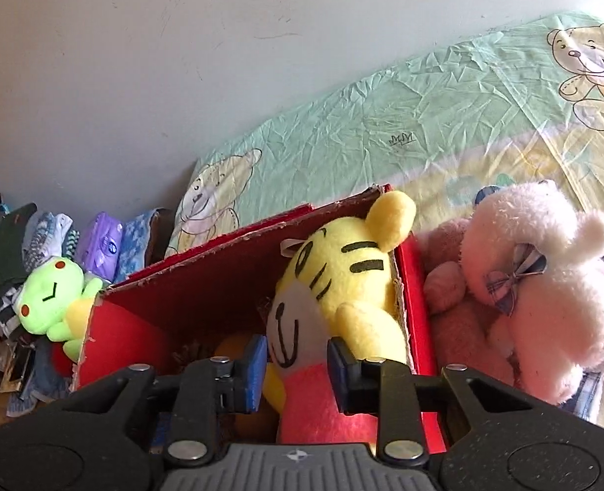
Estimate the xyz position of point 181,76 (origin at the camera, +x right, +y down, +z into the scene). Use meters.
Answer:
(-0.199, -0.282, 0.549)

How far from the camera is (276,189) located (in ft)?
1.618

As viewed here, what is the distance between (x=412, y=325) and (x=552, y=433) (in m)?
0.111

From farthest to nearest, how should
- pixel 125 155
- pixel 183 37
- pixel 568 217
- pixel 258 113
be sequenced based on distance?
pixel 125 155 > pixel 258 113 > pixel 183 37 > pixel 568 217

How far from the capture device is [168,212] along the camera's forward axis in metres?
0.717

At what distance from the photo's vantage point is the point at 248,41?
501 mm

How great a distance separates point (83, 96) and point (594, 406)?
811 millimetres

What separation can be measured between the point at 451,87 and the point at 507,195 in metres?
0.316

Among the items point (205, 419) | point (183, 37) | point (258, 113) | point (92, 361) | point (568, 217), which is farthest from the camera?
point (258, 113)

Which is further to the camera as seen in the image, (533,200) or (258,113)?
(258,113)

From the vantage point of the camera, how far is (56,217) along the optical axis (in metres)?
0.707

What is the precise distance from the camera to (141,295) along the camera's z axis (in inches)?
12.84

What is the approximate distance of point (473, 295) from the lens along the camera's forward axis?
0.211 m

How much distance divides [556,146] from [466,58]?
0.218m

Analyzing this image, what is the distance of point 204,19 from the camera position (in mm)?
468

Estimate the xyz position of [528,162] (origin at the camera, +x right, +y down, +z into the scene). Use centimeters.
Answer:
(22.6, -8.4, 31.4)

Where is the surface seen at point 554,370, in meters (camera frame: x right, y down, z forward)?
(0.125, 0.061, 0.144)

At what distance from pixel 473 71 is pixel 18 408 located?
110.2 centimetres

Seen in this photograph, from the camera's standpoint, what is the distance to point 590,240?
0.471 feet

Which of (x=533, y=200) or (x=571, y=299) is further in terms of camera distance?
(x=533, y=200)

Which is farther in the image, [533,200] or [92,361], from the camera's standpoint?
[92,361]

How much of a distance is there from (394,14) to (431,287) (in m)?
0.439

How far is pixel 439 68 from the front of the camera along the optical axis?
464 millimetres
